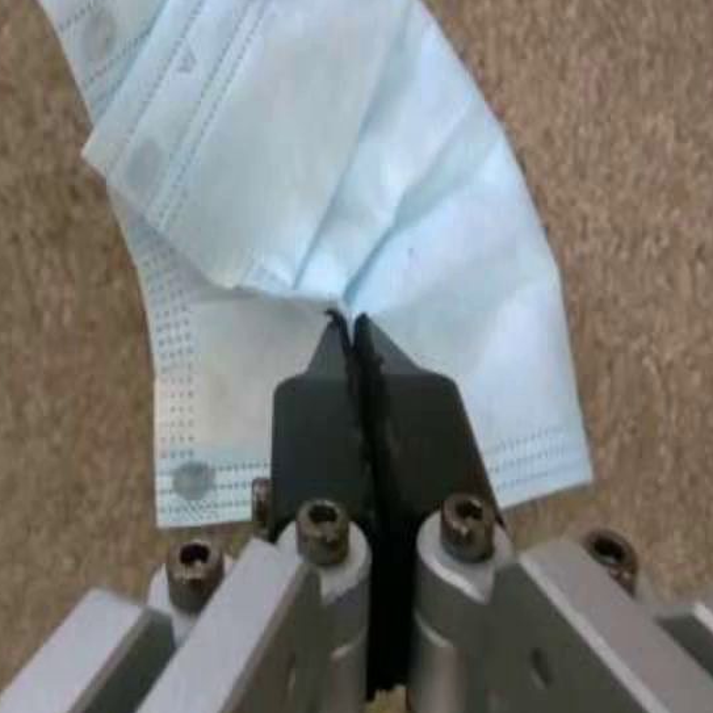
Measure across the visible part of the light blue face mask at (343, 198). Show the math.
True size ~ 9.5 cm
Opposite edges: (130, 247), (515, 160)
Size in the image = sqrt((515 - 130)**2 + (247 - 160)**2) = 395 px
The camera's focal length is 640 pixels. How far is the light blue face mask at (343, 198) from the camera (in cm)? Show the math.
Depth = focal length * true size / size in the image = 640 * 9.5 / 395 = 15.4 cm
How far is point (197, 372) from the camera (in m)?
0.149
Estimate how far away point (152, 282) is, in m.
0.151
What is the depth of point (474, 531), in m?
0.090
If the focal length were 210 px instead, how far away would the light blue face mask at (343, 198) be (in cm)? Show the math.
Depth = focal length * true size / size in the image = 210 * 9.5 / 395 = 5.1 cm
